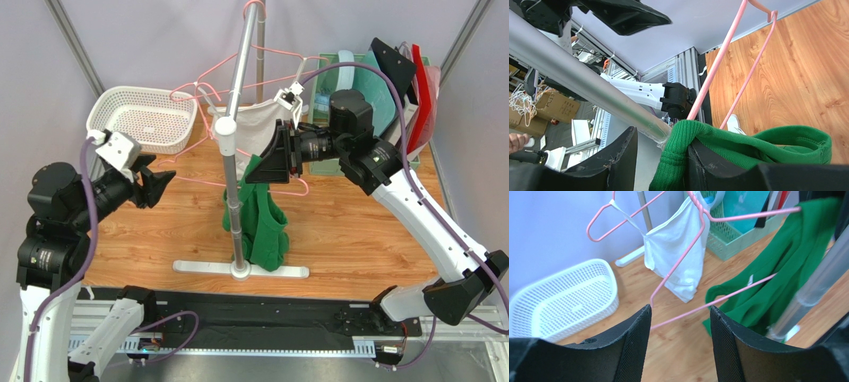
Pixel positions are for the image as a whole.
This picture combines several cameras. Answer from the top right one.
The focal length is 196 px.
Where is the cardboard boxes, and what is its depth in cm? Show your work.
Location: (558, 108)
Edge pixels: (539, 100), (574, 116)
Apparent size = √((574 - 539)² + (116 - 100)²) = 38 px
Actual size ≈ 56.7 cm
Distance = focal length × actual size / apparent size = 196 × 56.7 / 38 = 292.5 cm
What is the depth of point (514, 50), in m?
0.106
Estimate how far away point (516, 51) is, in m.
0.107
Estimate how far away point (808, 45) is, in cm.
51.9
